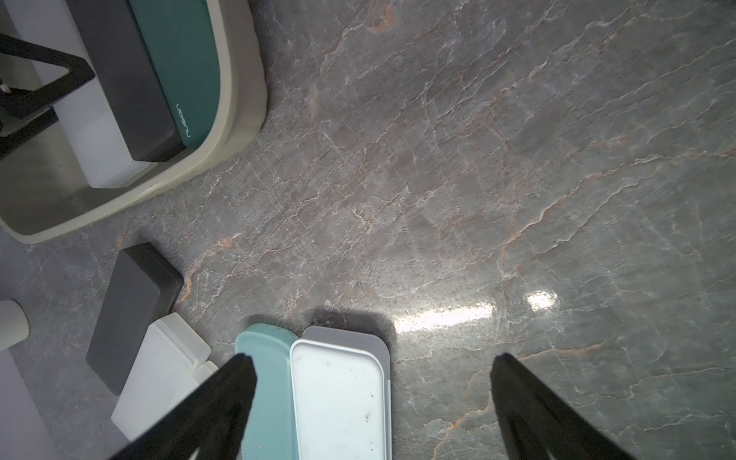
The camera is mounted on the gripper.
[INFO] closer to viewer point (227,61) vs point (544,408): point (544,408)
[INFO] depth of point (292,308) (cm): 26
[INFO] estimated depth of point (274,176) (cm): 24
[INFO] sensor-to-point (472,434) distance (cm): 23
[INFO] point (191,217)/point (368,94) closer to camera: point (368,94)
